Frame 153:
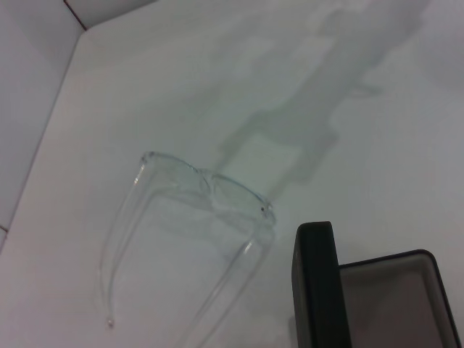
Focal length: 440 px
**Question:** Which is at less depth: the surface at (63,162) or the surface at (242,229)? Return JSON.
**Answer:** {"answer": "surface at (242,229)"}

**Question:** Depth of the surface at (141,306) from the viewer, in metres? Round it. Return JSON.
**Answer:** {"answer_m": 0.36}

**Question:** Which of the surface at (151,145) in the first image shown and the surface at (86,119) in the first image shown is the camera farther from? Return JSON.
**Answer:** {"answer": "surface at (86,119) in the first image shown"}

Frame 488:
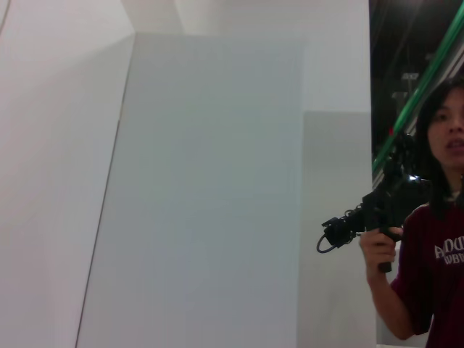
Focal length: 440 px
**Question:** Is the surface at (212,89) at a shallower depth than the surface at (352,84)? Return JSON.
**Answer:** {"answer": true}

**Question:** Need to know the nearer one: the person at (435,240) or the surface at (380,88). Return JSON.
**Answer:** {"answer": "person at (435,240)"}

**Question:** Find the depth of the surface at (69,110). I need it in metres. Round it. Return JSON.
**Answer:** {"answer_m": 0.75}

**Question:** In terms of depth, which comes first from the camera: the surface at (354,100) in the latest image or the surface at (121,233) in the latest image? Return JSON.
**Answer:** {"answer": "surface at (121,233) in the latest image"}

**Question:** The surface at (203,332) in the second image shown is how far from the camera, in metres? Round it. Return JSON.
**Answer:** {"answer_m": 0.80}

